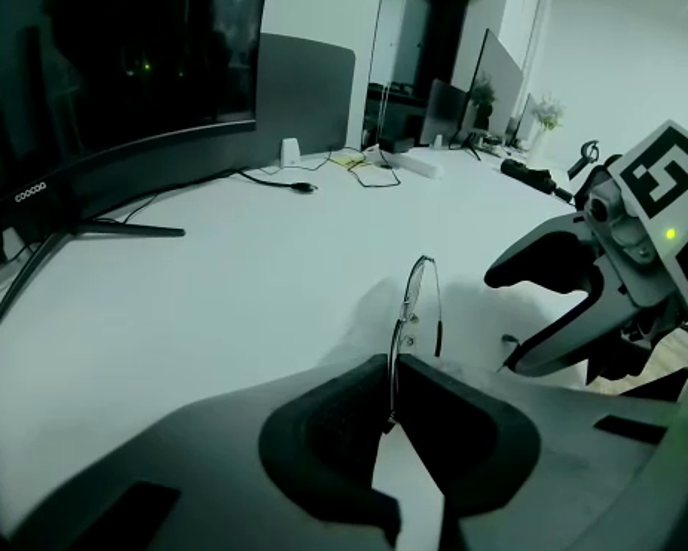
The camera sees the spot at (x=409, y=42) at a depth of 83.3 centimetres.
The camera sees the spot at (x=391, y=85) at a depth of 96.6 centimetres.
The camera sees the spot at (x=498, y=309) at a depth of 20.8 centimetres.
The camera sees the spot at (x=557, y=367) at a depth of 10.5 centimetres.
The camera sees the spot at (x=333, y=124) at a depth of 46.8 centimetres.
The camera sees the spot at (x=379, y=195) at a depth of 38.6 centimetres.
